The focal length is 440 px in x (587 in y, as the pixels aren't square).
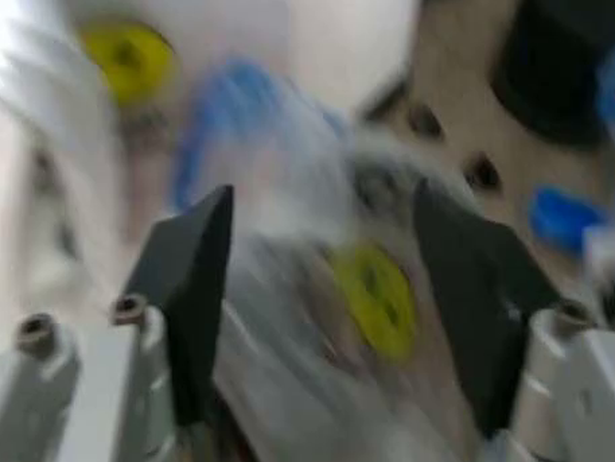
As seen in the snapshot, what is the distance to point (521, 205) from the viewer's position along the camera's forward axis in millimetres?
733

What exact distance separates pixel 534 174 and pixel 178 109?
62.0 centimetres

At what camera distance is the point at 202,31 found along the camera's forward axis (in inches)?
14.48

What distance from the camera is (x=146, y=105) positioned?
0.396 m

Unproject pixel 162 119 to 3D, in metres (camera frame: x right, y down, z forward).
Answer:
(-0.139, -0.080, 0.412)

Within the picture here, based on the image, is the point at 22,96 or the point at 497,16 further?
the point at 497,16

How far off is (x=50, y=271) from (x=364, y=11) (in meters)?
0.481

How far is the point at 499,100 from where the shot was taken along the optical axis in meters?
0.839

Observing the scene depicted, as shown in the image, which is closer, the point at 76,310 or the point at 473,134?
the point at 76,310

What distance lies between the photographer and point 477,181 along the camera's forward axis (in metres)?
0.764

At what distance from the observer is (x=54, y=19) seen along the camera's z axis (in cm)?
22.4

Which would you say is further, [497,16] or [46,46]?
[497,16]

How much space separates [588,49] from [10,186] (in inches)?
30.72

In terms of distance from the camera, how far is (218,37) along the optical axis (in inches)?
14.67

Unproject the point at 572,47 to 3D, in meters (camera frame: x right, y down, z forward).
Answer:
(0.415, -0.215, 0.697)

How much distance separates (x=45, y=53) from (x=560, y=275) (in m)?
0.697

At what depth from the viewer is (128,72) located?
14.59 inches

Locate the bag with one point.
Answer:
[304,338]
